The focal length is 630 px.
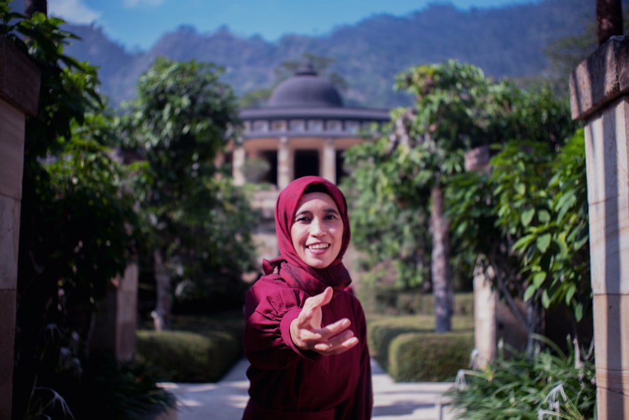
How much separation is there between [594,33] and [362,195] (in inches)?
329

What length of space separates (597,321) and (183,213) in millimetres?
8624

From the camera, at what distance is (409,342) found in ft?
32.7

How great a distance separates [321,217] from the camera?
2.67 meters

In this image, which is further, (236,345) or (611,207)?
(236,345)

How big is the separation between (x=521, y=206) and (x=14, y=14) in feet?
13.4

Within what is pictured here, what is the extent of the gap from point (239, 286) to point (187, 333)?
10081 mm

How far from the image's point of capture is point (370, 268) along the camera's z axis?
20562mm

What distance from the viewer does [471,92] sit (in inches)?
397

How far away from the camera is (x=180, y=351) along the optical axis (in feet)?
31.5

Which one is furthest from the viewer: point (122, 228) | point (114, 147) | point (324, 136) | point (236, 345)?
point (324, 136)

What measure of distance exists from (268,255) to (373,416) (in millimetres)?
19920

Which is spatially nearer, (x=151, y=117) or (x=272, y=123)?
(x=151, y=117)

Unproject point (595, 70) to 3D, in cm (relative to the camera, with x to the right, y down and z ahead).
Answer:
(142, -70, 318)

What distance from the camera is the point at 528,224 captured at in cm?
508

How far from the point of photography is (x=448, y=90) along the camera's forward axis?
10078 mm

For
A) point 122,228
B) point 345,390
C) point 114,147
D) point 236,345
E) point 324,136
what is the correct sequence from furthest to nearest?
point 324,136 → point 236,345 → point 114,147 → point 122,228 → point 345,390

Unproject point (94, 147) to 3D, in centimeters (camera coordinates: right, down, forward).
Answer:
(-196, -56, 562)

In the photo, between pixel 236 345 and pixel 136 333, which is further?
pixel 236 345

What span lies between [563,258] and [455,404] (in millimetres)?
1667

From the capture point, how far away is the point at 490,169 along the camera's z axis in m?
7.01

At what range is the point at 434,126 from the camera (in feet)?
33.7

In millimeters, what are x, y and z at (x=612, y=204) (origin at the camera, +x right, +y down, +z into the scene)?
(1448, -24, 3064)
